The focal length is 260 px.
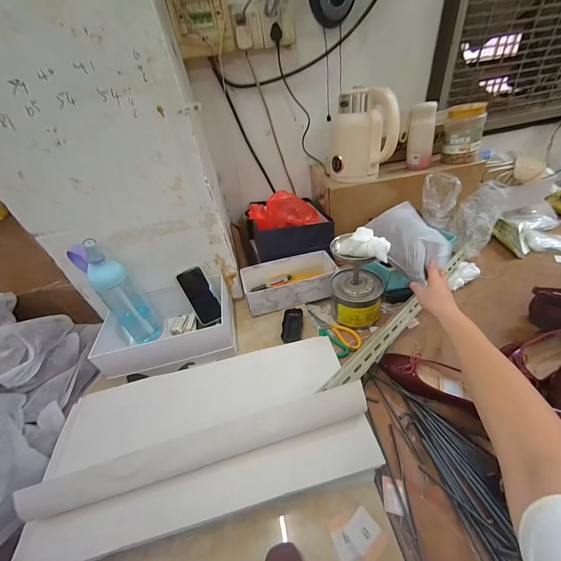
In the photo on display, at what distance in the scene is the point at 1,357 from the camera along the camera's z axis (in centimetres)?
56.4

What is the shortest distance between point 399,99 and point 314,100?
0.994 ft

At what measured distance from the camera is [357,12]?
70.6 cm

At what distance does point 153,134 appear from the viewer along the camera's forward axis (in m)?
0.524

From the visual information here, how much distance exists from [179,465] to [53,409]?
36.2 cm

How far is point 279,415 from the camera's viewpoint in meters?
0.433

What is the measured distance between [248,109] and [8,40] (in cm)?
53.8

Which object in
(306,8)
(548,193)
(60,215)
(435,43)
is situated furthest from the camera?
(548,193)

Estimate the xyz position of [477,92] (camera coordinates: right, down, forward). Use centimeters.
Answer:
(73.4, -69.6, 94.3)

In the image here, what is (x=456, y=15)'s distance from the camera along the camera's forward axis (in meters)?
0.746

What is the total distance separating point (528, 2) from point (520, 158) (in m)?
0.476

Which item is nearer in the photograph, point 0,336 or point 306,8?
point 0,336

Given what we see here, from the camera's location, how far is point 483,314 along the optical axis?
2.294ft

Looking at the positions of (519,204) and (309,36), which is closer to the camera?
(309,36)

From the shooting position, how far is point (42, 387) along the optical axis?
62.0 centimetres

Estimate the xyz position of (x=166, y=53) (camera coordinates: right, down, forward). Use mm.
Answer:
(-193, -386, 456)

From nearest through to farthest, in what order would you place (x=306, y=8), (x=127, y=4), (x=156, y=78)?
(x=127, y=4), (x=156, y=78), (x=306, y=8)

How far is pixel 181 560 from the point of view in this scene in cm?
39.9

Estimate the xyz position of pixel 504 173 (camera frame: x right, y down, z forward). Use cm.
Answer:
(73.8, -35.0, 83.0)

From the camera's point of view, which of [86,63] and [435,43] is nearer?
[86,63]

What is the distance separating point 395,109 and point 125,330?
90.9cm

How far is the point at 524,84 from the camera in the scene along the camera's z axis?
94.8 centimetres

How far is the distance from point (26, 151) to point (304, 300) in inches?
26.71
